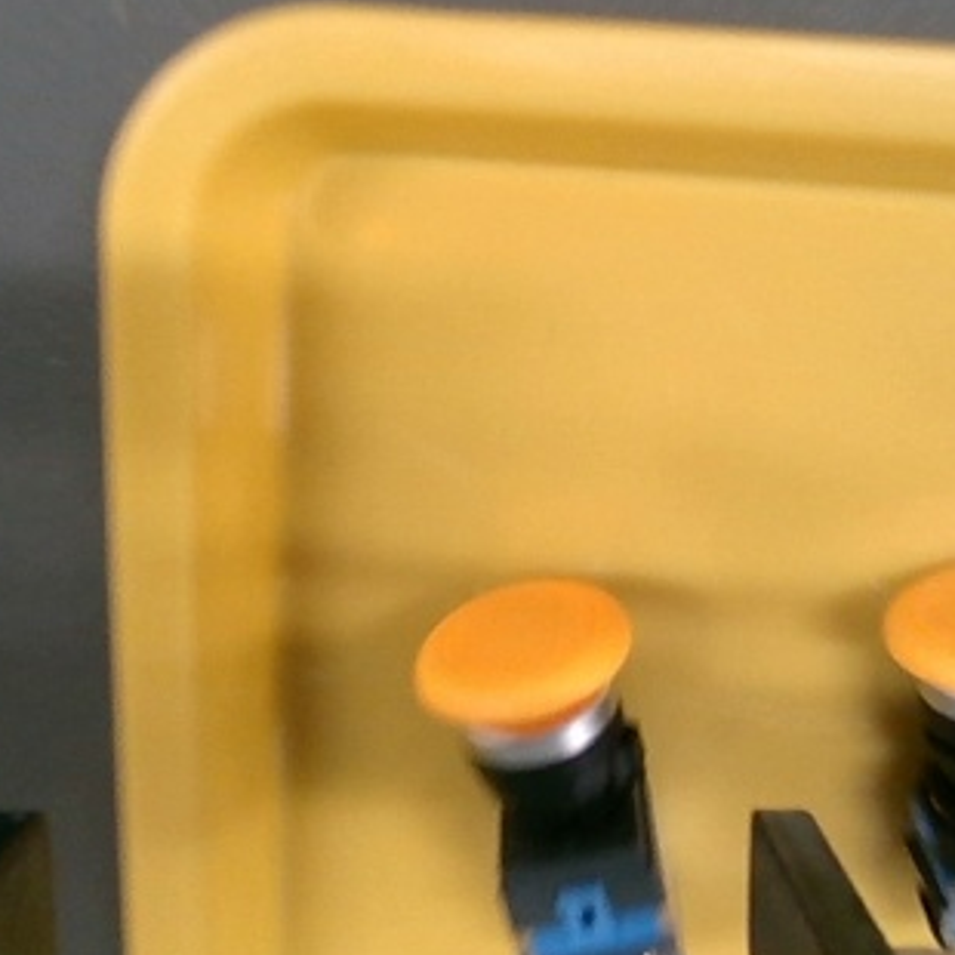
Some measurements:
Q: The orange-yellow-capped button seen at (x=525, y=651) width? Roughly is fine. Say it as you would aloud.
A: four centimetres
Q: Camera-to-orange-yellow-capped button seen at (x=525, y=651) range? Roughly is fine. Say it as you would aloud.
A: twenty-one centimetres
